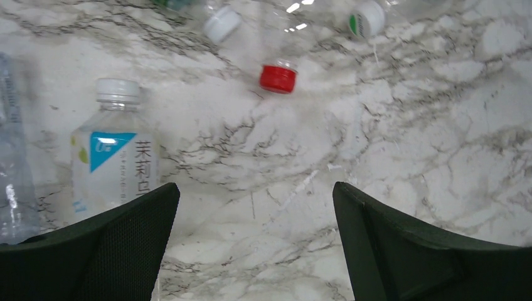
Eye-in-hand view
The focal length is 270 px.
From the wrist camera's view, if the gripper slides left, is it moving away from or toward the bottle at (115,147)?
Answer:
toward
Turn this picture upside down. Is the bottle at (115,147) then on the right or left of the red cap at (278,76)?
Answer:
right
